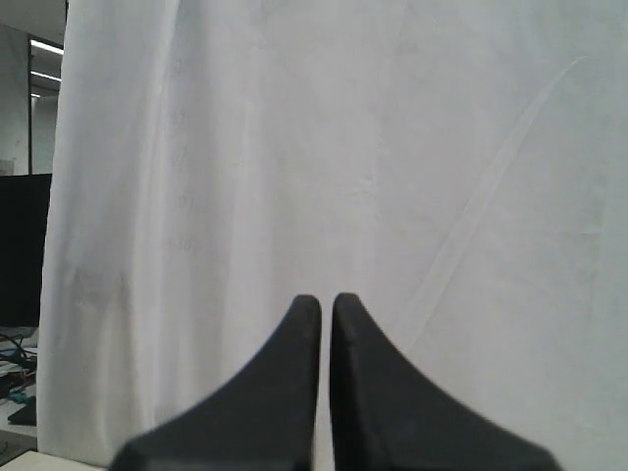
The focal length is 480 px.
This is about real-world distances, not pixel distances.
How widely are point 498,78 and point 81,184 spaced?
69.2cm

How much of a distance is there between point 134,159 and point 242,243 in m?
0.230

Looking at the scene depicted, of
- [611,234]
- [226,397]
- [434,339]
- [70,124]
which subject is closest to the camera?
[226,397]

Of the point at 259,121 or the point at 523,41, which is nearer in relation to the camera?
the point at 523,41

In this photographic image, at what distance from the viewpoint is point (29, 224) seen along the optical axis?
1361 mm

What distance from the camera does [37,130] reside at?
11.478 ft

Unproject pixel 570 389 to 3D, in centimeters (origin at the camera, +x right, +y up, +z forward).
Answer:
(33.9, -22.8, 64.4)

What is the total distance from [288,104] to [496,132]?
0.299 m

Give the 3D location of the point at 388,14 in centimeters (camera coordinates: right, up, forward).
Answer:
(10.6, 28.5, 68.6)

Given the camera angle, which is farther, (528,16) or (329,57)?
(329,57)

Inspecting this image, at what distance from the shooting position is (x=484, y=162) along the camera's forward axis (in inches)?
25.98

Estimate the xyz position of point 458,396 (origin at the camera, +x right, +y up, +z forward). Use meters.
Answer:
(0.206, -0.255, 0.688)

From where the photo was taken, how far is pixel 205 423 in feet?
0.203

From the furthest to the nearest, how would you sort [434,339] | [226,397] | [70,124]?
[70,124]
[434,339]
[226,397]

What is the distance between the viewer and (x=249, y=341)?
77.5cm

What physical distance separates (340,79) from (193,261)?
1.220 feet

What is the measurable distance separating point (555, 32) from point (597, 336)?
39.4 cm

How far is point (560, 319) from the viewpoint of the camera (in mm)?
643

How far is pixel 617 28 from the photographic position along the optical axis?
23.92 inches

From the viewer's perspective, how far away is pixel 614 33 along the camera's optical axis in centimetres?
60.9

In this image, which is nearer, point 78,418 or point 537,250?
point 537,250

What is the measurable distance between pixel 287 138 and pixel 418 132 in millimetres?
196

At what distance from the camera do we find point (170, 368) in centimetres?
83.0
